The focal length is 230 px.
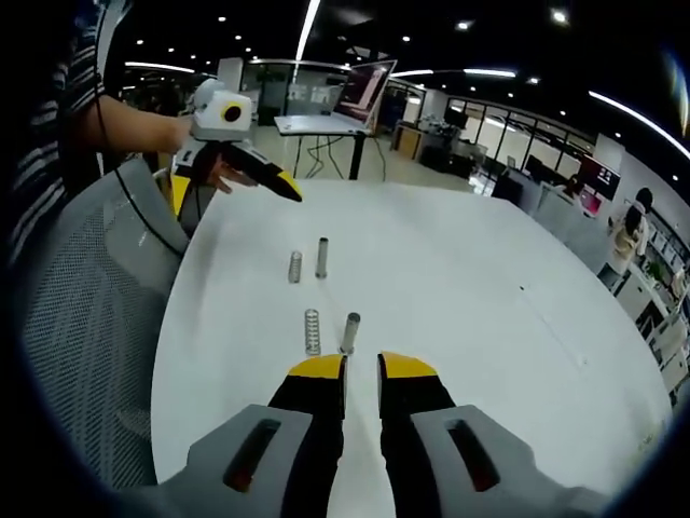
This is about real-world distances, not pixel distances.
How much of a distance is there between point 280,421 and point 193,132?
302 millimetres

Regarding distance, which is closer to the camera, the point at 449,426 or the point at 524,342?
the point at 449,426

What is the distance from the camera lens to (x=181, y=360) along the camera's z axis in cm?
16.6

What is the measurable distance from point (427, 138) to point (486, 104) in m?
2.077

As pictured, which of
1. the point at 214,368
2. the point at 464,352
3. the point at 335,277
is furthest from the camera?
the point at 335,277

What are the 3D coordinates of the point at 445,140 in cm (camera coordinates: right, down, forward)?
(209.7, -264.5, 452.4)

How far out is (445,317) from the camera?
28.5cm

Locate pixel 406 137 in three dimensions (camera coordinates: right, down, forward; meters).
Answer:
(1.221, -2.768, 4.788)

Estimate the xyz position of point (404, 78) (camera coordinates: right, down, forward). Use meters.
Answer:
(1.362, -4.846, 4.778)

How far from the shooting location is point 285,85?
4237 millimetres

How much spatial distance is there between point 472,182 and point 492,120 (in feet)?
6.029

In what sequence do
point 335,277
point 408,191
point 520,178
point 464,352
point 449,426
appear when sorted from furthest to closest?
1. point 520,178
2. point 408,191
3. point 335,277
4. point 464,352
5. point 449,426

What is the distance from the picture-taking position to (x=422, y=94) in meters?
4.806

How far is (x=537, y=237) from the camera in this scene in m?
0.641

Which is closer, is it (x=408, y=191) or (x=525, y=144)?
(x=408, y=191)

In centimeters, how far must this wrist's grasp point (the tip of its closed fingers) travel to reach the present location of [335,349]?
11.0

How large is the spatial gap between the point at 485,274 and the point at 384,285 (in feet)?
0.715

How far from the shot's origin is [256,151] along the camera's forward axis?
0.270 meters

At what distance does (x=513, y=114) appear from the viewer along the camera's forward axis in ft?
12.034

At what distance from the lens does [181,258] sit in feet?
0.963

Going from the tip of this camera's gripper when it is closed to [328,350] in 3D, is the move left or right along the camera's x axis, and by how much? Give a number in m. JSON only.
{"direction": "left", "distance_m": 0.032}

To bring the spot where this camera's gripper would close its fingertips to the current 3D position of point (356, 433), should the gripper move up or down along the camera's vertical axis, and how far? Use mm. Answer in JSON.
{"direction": "down", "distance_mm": 93}

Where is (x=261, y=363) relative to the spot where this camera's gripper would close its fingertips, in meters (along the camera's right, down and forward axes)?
(-0.097, 0.045, 0.069)

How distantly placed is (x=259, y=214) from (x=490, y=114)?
20.346 feet

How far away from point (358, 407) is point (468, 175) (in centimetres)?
581.6

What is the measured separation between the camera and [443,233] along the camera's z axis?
19.18 inches

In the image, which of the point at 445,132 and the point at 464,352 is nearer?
the point at 464,352
